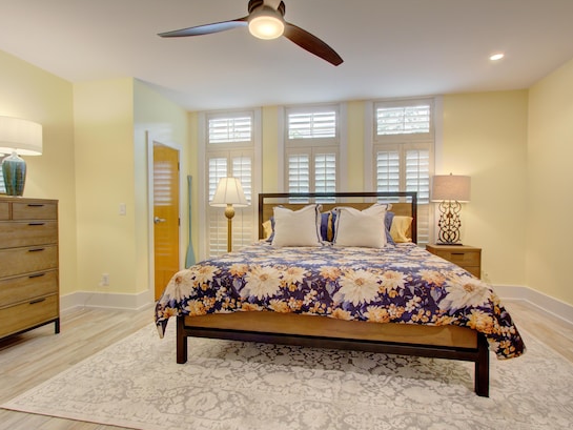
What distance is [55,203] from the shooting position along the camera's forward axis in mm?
2807

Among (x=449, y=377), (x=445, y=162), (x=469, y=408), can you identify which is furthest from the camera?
(x=445, y=162)

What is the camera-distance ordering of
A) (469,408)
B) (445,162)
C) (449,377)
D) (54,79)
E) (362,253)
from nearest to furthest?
(469,408) < (449,377) < (362,253) < (54,79) < (445,162)

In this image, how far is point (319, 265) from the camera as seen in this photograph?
2.21 metres

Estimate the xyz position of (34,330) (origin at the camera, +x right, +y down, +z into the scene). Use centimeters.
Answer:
(-238, 109, 287)

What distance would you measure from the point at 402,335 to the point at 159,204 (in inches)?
124

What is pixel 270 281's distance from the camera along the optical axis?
2.11 meters

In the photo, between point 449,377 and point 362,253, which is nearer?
point 449,377

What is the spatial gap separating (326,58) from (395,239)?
7.26 feet

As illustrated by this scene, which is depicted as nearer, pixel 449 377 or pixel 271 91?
pixel 449 377

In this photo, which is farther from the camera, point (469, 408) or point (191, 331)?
point (191, 331)

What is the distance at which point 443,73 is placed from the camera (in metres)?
3.39

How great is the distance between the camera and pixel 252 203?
14.8 feet

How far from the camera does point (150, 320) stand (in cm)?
318

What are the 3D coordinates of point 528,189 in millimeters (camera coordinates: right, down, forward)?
(2934, -306, 3891)

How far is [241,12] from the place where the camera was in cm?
233

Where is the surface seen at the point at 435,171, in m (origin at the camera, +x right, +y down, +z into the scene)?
(1.91, -0.55, 4.08)

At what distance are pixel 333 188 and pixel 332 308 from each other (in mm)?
2476

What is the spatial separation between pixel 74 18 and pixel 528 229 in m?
5.08

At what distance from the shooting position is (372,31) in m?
2.59

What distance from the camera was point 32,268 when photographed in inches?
102

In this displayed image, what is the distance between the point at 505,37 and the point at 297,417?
331 centimetres

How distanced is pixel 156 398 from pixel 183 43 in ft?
9.05
